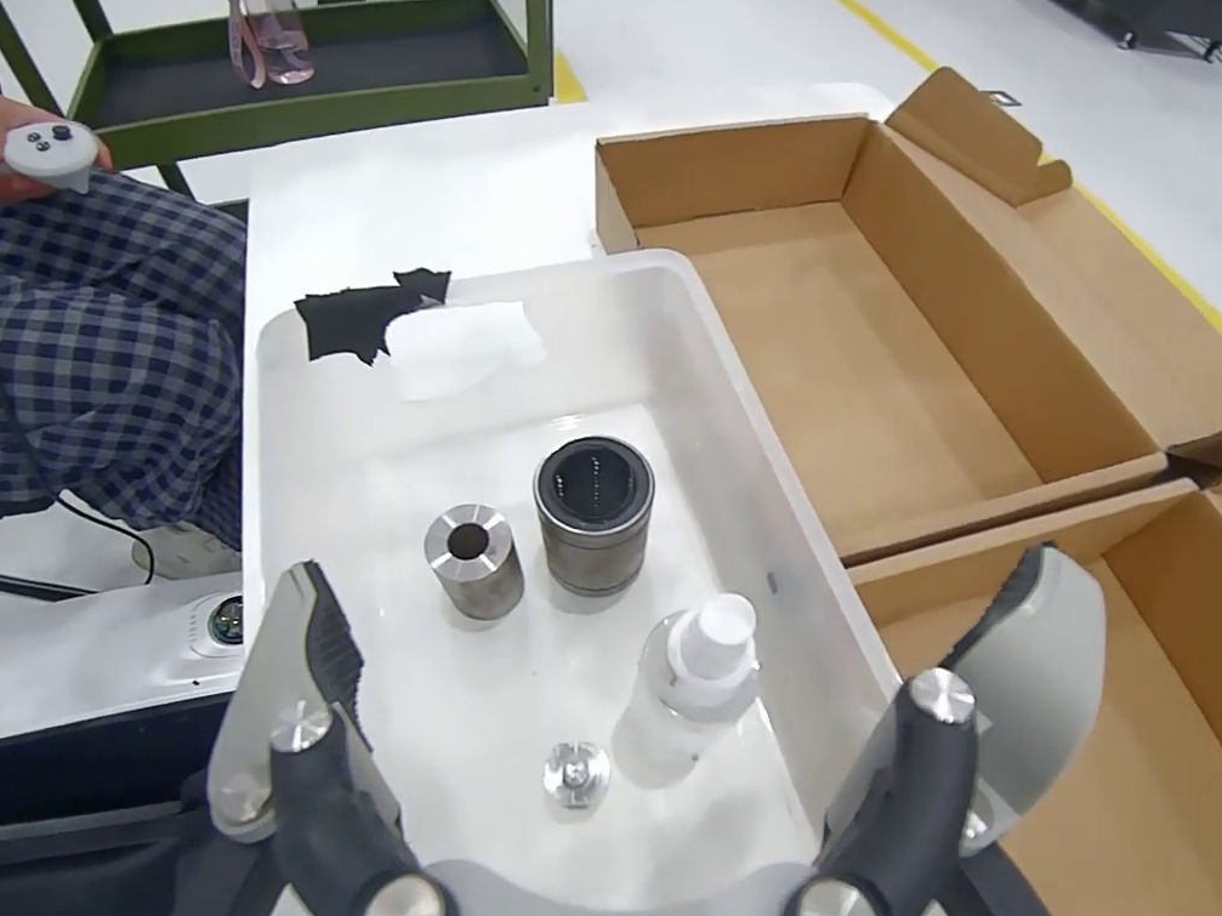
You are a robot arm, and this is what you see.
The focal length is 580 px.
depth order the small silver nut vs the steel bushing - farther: steel bushing
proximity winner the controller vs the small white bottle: small white bottle
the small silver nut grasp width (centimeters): 2.4
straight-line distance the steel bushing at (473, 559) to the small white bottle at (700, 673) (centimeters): 12.9
